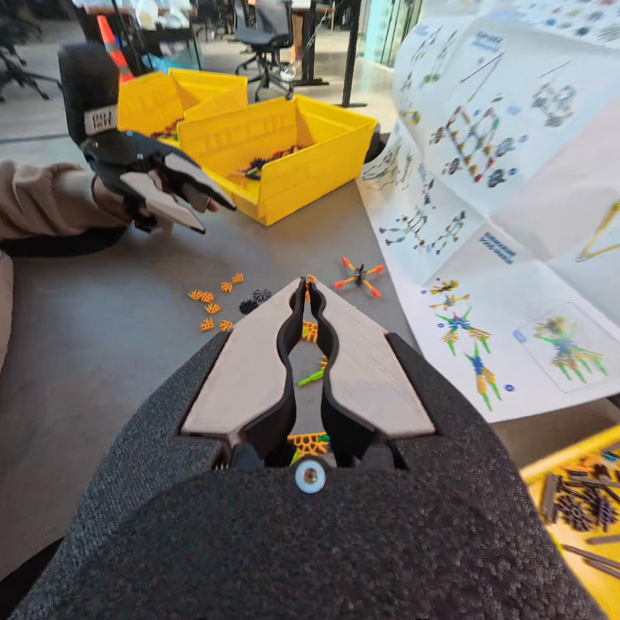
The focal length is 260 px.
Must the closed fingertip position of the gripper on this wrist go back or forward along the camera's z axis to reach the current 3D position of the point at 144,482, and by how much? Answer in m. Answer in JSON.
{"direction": "back", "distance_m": 0.098}

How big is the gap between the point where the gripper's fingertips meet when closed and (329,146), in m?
0.36

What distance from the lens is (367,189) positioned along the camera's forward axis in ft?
1.69

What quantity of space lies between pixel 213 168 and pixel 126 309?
1.083 ft

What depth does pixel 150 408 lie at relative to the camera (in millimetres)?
69

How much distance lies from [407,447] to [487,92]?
39.8 centimetres

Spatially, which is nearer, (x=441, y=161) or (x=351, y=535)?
(x=351, y=535)

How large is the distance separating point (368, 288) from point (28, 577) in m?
0.37

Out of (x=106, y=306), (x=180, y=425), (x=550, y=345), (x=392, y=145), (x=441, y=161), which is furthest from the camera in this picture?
(x=392, y=145)

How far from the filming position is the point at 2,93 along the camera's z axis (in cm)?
289.7

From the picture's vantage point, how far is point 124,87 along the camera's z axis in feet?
1.83

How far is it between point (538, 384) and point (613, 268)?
0.365 feet

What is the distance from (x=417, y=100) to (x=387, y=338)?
458mm

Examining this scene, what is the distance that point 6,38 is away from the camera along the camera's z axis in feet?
9.25

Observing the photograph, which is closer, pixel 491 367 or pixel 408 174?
pixel 491 367

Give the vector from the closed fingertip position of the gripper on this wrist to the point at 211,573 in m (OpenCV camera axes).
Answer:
(-0.015, 0.055, -0.112)

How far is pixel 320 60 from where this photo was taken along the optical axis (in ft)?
14.53

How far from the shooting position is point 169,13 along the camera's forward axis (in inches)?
74.13

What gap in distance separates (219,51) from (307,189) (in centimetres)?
652.9

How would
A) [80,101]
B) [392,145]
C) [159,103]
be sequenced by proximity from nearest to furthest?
[80,101] → [392,145] → [159,103]

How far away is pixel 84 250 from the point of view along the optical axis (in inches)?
14.45

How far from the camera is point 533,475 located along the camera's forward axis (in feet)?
0.44

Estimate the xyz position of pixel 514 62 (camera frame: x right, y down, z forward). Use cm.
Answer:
(21.2, -25.7, 27.0)

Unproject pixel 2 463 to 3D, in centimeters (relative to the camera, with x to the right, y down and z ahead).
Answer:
(-25.1, 12.5, 21.2)

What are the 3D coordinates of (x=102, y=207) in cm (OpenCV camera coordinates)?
(-26.8, -13.2, 33.5)

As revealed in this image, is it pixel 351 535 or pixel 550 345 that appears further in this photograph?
pixel 550 345

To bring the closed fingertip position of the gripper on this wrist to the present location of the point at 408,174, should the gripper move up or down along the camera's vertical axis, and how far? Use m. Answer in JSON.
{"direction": "up", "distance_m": 0.219}
